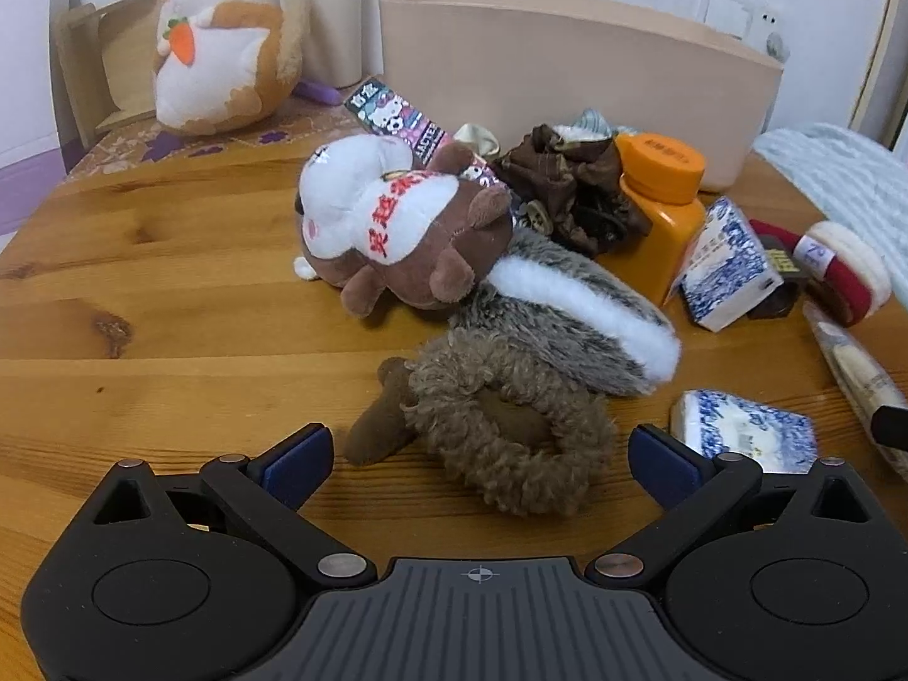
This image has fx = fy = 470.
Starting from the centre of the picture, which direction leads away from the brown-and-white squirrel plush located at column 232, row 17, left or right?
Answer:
right
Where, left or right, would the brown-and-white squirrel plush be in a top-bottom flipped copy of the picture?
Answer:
left
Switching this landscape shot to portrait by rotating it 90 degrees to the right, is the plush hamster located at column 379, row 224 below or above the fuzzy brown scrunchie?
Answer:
above
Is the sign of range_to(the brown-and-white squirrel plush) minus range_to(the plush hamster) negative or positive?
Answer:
positive
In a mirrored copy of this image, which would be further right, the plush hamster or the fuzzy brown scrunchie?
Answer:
the plush hamster
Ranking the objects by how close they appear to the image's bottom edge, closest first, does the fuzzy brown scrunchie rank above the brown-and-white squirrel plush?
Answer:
yes
